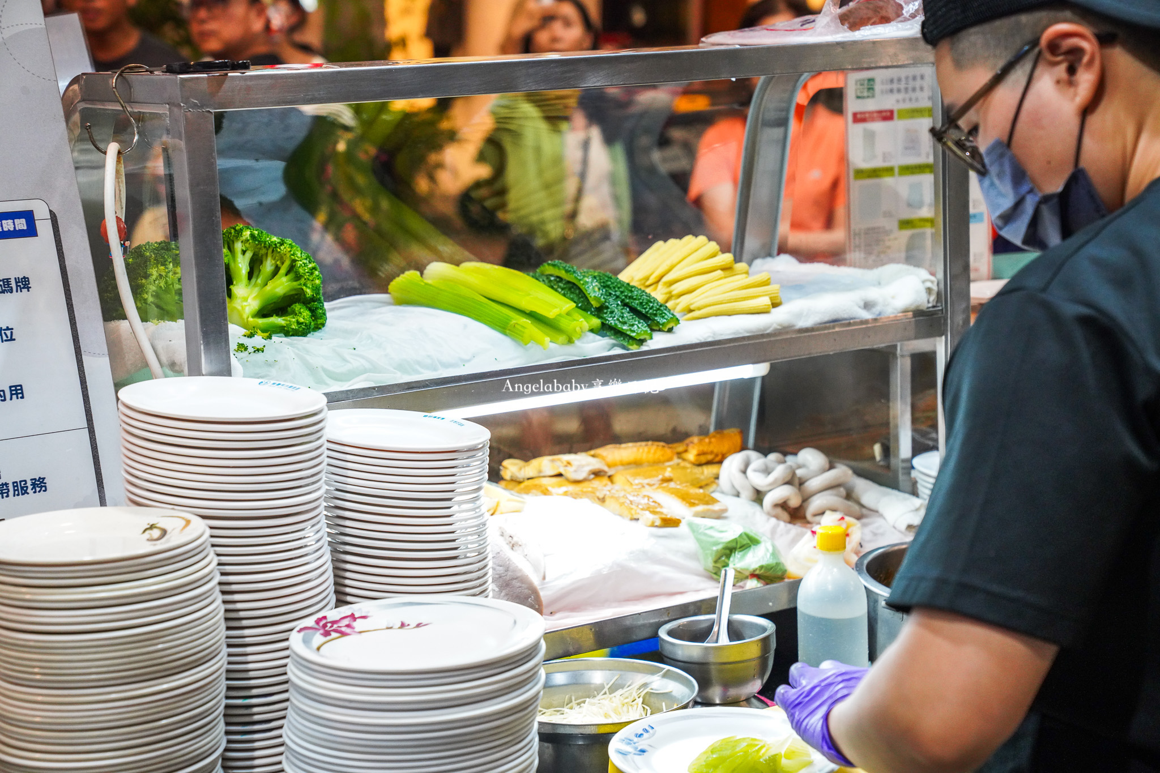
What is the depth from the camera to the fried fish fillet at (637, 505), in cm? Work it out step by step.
Edge pixels: (606, 494), (680, 523)
Actual size across the line of sight ~ 22.3 cm
Apparent size = sqrt((680 - 606)**2 + (523 - 494)**2) = 79 px
Focal length ~ 1010 px
Distance = focal length * actual size / apparent size = 1010 * 22.3 / 79 = 285.1 cm
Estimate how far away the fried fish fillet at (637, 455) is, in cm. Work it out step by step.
Edge pixels: (588, 454), (671, 447)
Actual size across the line of sight ~ 26.5 cm
Apparent size = sqrt((671 - 588)**2 + (454 - 447)**2) = 83 px
Distance = focal length * actual size / apparent size = 1010 * 26.5 / 83 = 322.5 cm
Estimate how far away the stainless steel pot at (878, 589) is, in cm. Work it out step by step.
Edge pixels: (879, 546), (875, 660)
Actual size across the line of sight ~ 28.7 cm
Apparent size = sqrt((879 - 875)**2 + (660 - 546)**2) = 114 px
Distance = focal length * actual size / apparent size = 1010 * 28.7 / 114 = 254.3 cm
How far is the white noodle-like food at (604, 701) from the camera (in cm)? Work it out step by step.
Edge pixels: (537, 720), (666, 669)
Actual size across the line of sight ~ 30.0 cm
Apparent size = sqrt((666 - 537)**2 + (720 - 669)**2) = 139 px
Distance = focal length * actual size / apparent size = 1010 * 30.0 / 139 = 218.0 cm
